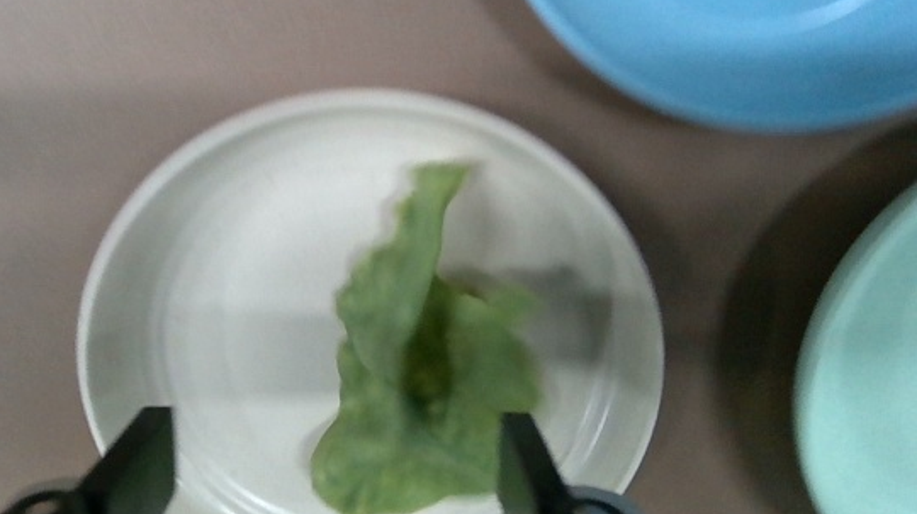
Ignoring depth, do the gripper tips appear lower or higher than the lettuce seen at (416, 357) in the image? lower
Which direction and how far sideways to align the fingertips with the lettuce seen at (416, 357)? right by 0.9 inches
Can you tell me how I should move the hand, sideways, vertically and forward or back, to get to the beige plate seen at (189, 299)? left by 2.2 inches / up by 0.9 inches / forward by 2.7 inches
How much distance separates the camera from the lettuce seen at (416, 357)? about 8.7 inches
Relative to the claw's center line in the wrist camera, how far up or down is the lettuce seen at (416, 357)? up by 0.2 inches
